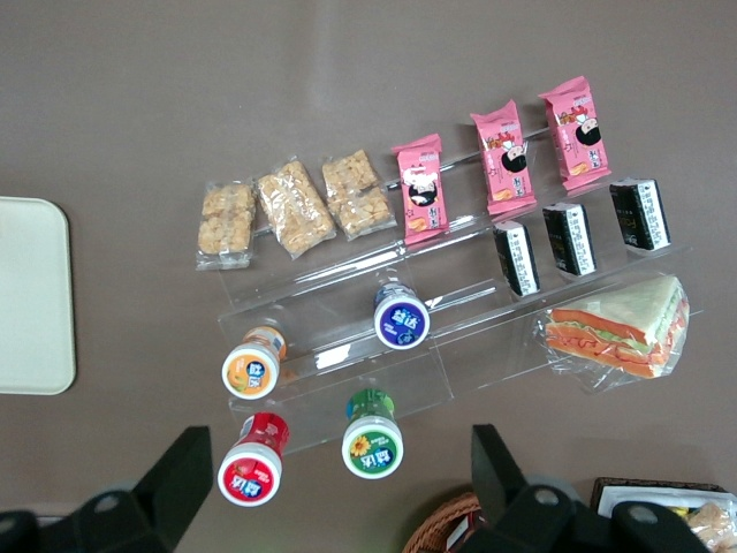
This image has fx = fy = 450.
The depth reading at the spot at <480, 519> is 0.604 m.
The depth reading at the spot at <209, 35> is 0.549 m.
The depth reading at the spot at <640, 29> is 0.566 m.
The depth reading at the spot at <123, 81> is 0.554 m.
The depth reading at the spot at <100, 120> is 0.561 m.
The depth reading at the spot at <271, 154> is 0.575 m.
